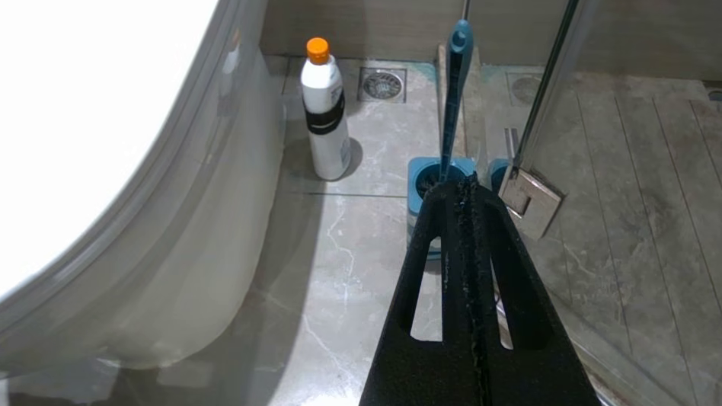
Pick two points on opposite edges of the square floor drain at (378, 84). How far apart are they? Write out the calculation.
Real size ≈ 8.6 cm
Opposite edges: (359, 84), (405, 86)
Size in pixels = √((405 − 359)² + (86 − 84)²) = 46 px
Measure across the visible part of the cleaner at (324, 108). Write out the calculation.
Real size ≈ 5.6 cm
Opposite edges: (305, 111), (344, 106)
Size in pixels = √((344 − 305)² + (111 − 106)²) = 39 px
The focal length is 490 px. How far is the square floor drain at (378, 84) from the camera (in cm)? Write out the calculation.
Distance = focal length × real size / size in pixels = 490 × 8.6 / 46 = 91.6 cm
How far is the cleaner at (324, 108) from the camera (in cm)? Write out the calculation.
Distance = focal length × real size / size in pixels = 490 × 5.6 / 39 = 70.4 cm
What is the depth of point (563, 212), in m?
0.49
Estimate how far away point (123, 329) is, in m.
0.47
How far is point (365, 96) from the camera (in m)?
0.91
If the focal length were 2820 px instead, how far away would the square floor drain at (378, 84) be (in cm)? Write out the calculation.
Distance = focal length × real size / size in pixels = 2820 × 8.6 / 46 = 527.2 cm
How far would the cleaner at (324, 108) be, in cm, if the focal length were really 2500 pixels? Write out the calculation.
Distance = focal length × real size / size in pixels = 2500 × 5.6 / 39 = 359.0 cm
